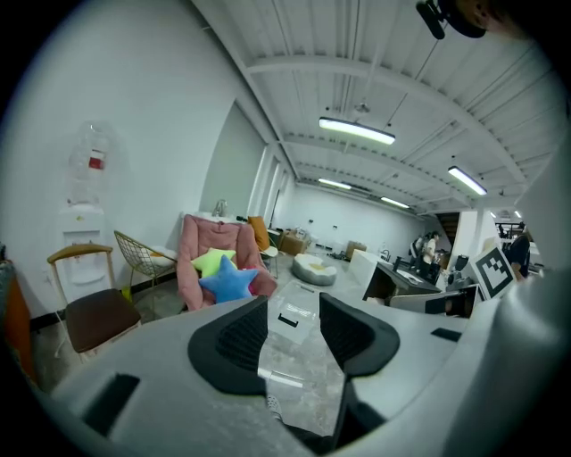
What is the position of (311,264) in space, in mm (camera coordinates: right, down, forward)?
(403, 653, 2508)

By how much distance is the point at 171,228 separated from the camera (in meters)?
1.14

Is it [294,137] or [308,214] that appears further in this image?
[308,214]

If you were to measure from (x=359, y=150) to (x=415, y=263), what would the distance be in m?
4.58

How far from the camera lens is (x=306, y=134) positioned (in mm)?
2630

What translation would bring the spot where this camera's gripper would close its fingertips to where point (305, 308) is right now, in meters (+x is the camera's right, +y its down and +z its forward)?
(0.131, 0.676, 1.045)

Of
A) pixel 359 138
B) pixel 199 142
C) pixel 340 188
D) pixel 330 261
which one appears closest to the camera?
pixel 199 142

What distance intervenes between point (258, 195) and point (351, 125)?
224.4 cm

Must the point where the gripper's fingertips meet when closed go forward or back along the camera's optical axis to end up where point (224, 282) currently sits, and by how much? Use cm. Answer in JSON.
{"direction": "forward", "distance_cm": 59.4}

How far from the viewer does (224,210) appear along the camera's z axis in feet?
6.08

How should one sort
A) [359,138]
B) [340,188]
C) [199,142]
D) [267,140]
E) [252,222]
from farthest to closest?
[340,188] > [267,140] > [359,138] > [252,222] > [199,142]

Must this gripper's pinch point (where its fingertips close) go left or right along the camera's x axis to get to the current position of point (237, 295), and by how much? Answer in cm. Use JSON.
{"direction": "left", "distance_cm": 32.3}

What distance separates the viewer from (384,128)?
1631 millimetres

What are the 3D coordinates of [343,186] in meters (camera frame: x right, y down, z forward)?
(1.823, -1.546, 4.407)

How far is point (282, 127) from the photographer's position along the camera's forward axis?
2.50 metres

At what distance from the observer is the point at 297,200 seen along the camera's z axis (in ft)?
16.20

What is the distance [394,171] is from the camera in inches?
111.64

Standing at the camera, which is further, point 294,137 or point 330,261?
point 330,261

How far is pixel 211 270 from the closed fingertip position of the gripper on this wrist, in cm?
88.3

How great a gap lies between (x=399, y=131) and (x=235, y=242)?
2.90 metres

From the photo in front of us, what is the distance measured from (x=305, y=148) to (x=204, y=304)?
3.79 meters

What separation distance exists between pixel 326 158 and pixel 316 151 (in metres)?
0.41

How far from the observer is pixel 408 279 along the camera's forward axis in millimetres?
1042

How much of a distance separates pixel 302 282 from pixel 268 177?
9.093 ft

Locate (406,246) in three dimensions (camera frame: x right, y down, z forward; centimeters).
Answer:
(454.0, 64.4, 433.2)

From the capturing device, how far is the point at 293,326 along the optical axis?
38.08 inches

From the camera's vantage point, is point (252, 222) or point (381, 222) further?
point (381, 222)
